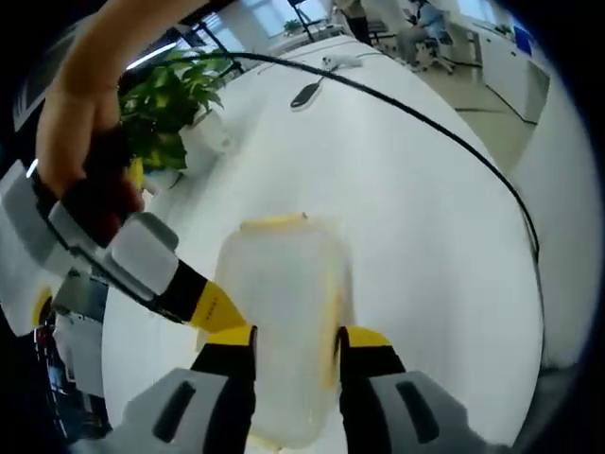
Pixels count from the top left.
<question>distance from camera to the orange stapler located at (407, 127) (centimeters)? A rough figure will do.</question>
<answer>I don't see the orange stapler anywhere in the frame.</answer>
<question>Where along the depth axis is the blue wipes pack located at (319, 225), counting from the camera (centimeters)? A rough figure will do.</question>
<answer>I don't see a blue wipes pack.</answer>
